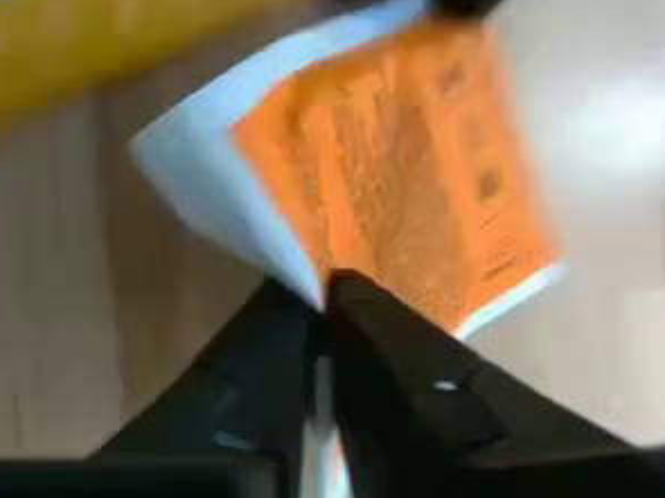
**Question:** What's the distance to pixel x=433, y=264 from the camera position? Tell me briefly.
**Answer:** 12.4 cm or so.

**Question:** Does pixel x=98, y=481 or pixel x=415, y=109 sit farther from the camera? Tell me briefly.
**Answer:** That would be pixel x=415, y=109.

**Question:** camera to pixel x=145, y=393 distance pls
Tell me briefly.
**Answer:** That's 11.4 cm.

**Question:** From this vantage point, how far off is pixel x=82, y=122? Tell me briefly.
**Answer:** Maybe 10.7 cm.

**Question:** Depth estimate for pixel x=134, y=107, please. Tell me briefly.
**Answer:** Close to 11.1 cm.

